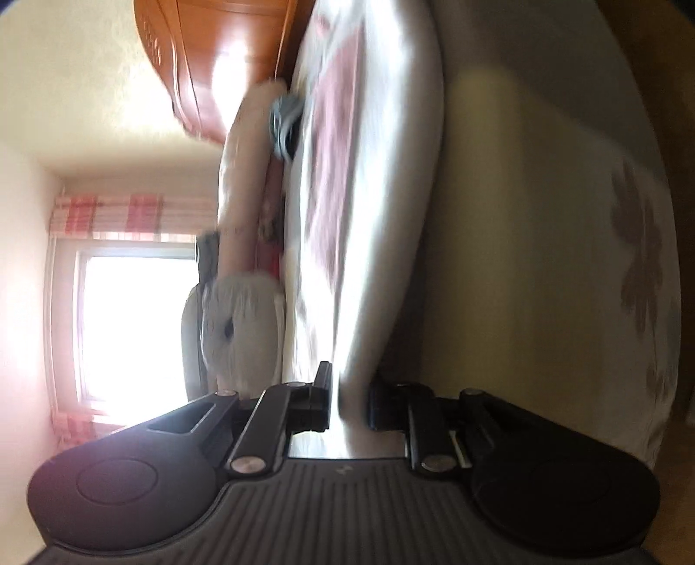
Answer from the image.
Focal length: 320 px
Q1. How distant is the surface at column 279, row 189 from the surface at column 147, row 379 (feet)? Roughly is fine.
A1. roughly 8 ft

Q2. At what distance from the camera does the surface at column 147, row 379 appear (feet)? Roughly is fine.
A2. roughly 8 ft

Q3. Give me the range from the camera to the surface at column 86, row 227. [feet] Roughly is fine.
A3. roughly 7 ft

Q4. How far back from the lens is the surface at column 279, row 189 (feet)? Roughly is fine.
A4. roughly 3 ft

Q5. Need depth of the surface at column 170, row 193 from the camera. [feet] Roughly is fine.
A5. roughly 8 ft

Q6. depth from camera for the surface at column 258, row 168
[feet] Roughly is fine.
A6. roughly 3 ft

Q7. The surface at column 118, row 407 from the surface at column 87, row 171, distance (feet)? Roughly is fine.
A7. roughly 7 ft

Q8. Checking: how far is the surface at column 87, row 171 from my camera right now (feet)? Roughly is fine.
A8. roughly 7 ft

